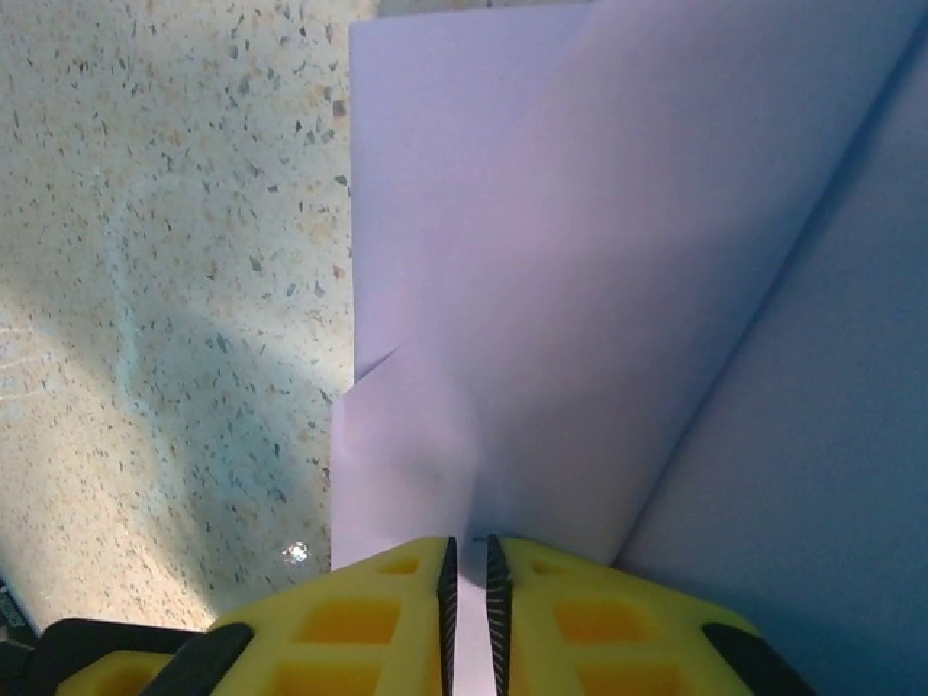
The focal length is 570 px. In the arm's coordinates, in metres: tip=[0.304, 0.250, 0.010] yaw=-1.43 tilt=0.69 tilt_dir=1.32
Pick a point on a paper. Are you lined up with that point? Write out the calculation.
Paper: pixel (590, 181)
Spot straight below the gripper: (485, 556)
Error right in the picture ≈ 0.017 m
Error up in the picture ≈ 0.059 m
Picture right, in the arm's axes = (cos(yaw), sin(yaw)) = (cos(-1.43), sin(-1.43)) = (0.140, -0.990)
Picture up, in the arm's axes = (-sin(yaw), cos(yaw)) = (0.990, 0.140)
Move = error right * picture right + error up * picture up = 0.017 * (0.140, -0.990) + 0.059 * (0.990, 0.140) = (0.061, -0.009) m
Goal = tip + move = (0.304, 0.250) + (0.061, -0.009) = (0.365, 0.241) m
Length of the move = sqrt(0.061^2 + (-0.009)^2) = 0.062 m
Lined up (within 0.02 m)? 0.062 >= 0.02, so no
